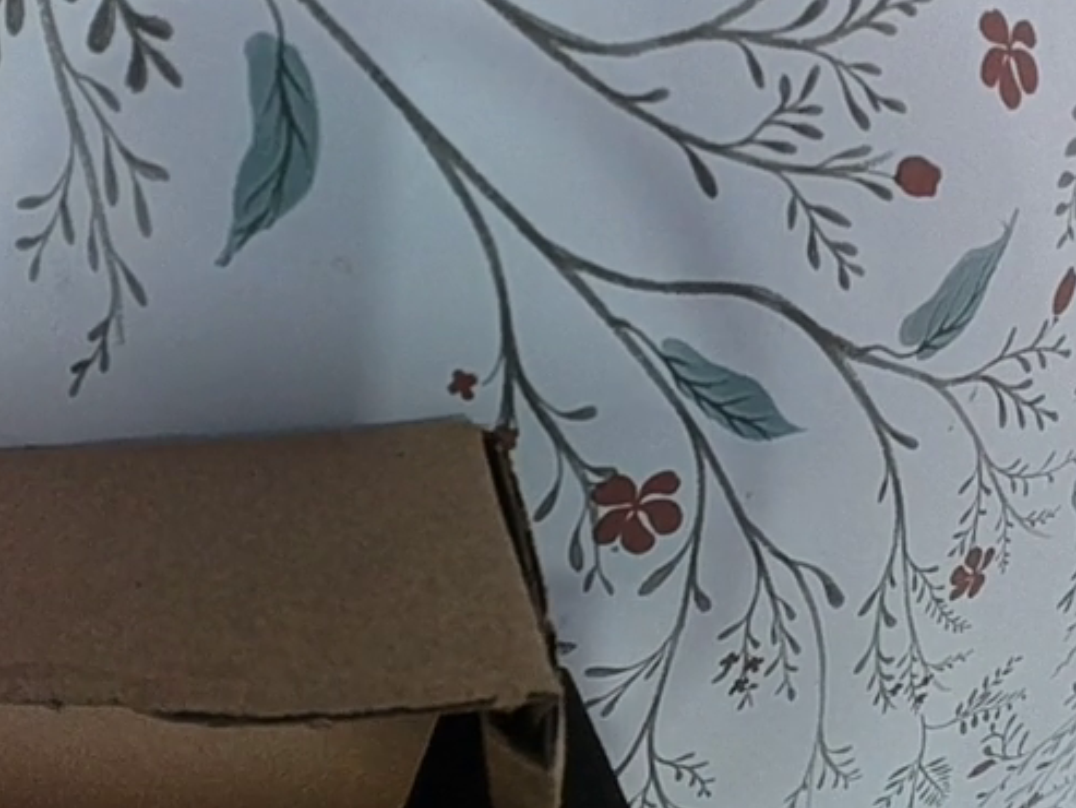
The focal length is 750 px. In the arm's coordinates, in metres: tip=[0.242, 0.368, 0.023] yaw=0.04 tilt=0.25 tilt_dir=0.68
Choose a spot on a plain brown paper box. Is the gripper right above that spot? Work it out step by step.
Plain brown paper box: pixel (132, 640)
Where the gripper would land: (492, 629)
Error right in the picture: about -0.040 m
Error up in the picture: about 0.033 m
Picture right, in the arm's axes = (cos(yaw), sin(yaw)) = (cos(0.04), sin(0.04)) = (0.999, 0.040)
Picture up, in the arm's axes = (-sin(yaw), cos(yaw)) = (-0.040, 0.999)
Move = error right * picture right + error up * picture up = -0.040 * (0.999, 0.040) + 0.033 * (-0.040, 0.999) = (-0.041, 0.031) m
Goal = tip + move = (0.242, 0.368) + (-0.041, 0.031) = (0.201, 0.399) m
Length of the move = sqrt((-0.041)^2 + 0.031^2) = 0.051 m
Lined up (within 0.02 m)? 0.051 >= 0.02, so no
